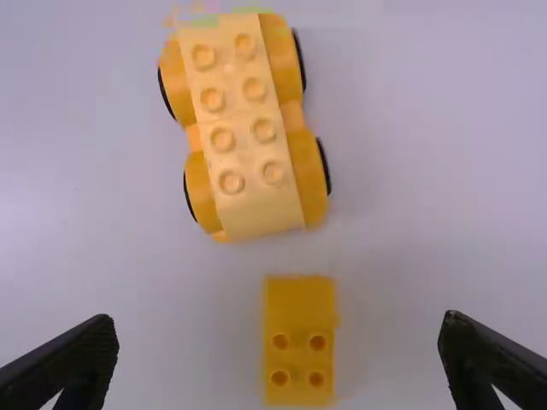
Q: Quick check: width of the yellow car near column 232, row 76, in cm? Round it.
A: 5 centimeters
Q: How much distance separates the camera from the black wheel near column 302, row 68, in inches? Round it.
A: 6 inches
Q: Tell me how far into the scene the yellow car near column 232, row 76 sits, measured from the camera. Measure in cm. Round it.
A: 13 centimeters
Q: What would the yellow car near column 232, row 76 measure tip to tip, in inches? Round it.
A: 3 inches
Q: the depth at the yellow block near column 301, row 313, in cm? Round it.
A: 15 centimeters
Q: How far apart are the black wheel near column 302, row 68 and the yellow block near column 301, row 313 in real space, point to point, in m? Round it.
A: 0.11 meters
